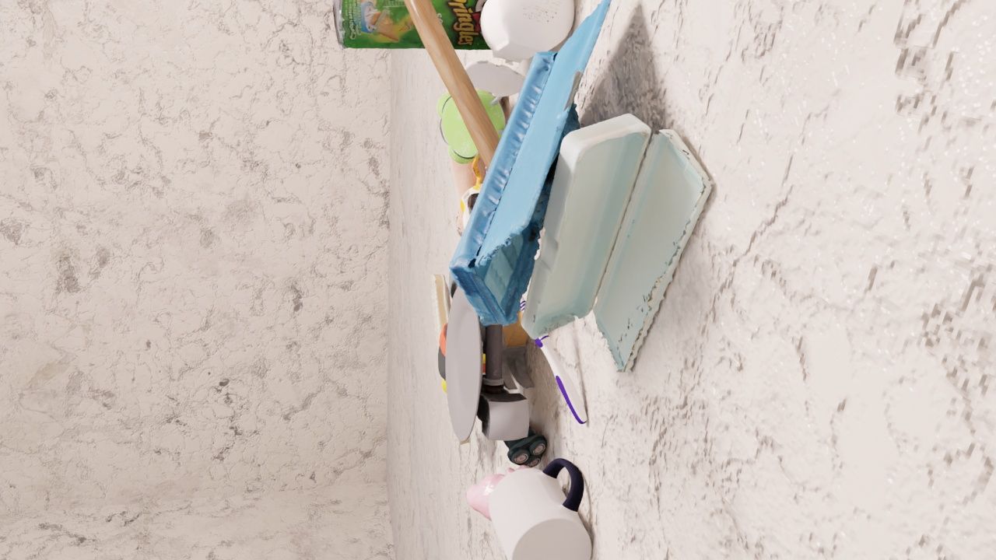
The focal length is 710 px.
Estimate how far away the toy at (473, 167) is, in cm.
100.1
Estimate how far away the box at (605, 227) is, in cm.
52.4
